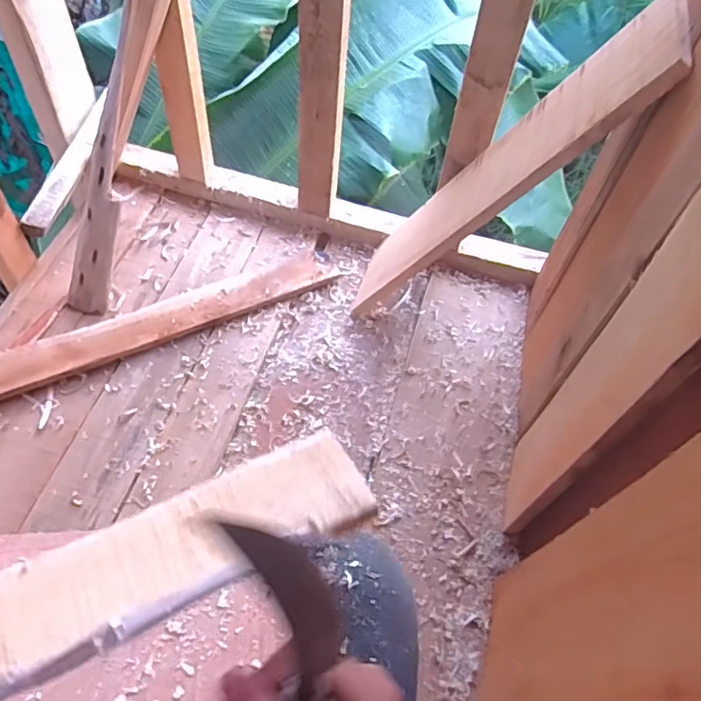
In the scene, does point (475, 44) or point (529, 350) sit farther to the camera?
point (529, 350)

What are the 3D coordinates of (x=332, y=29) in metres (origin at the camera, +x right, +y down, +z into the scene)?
(-0.021, -0.369, 0.647)

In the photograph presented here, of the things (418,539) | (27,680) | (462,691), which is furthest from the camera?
(418,539)

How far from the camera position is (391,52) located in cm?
160.7

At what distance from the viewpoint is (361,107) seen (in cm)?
154.0

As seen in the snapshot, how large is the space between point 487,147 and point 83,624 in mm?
654

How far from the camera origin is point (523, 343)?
2.623 ft

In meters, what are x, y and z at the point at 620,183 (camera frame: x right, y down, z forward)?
(0.262, -0.162, 0.551)

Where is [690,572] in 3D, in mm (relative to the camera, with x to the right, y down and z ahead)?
(169, 111, 289)

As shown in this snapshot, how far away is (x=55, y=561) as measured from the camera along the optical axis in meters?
0.23

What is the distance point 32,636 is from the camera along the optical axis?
0.20 metres

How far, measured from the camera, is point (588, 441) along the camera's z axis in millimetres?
458

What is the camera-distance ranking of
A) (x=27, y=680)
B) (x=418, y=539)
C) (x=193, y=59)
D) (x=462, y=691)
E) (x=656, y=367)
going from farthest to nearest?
(x=193, y=59) > (x=418, y=539) > (x=462, y=691) > (x=656, y=367) > (x=27, y=680)

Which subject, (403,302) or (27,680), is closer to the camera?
(27,680)

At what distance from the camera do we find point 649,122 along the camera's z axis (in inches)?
19.93

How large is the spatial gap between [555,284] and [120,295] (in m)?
0.58

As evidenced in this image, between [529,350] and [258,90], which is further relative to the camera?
[258,90]

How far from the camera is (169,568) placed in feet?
0.72

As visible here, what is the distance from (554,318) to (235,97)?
47.23 inches

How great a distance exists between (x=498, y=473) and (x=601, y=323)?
25.5 cm

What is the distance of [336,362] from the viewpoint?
0.77 metres

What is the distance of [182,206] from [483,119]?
486 millimetres

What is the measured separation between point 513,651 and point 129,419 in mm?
496
